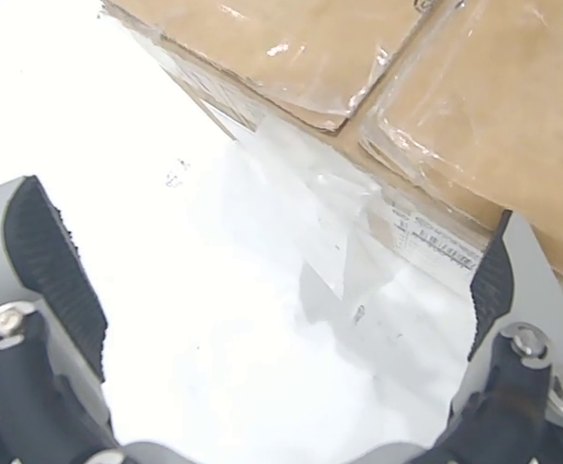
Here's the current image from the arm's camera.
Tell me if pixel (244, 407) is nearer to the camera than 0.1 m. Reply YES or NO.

NO

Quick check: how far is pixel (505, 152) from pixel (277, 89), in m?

0.077 m

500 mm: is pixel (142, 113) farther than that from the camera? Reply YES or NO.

NO

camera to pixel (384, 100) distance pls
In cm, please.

Estimated at 14.3 cm.

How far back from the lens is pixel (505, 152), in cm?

Looks like 13.1 cm.

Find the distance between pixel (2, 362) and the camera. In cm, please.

8.0 cm from the camera.

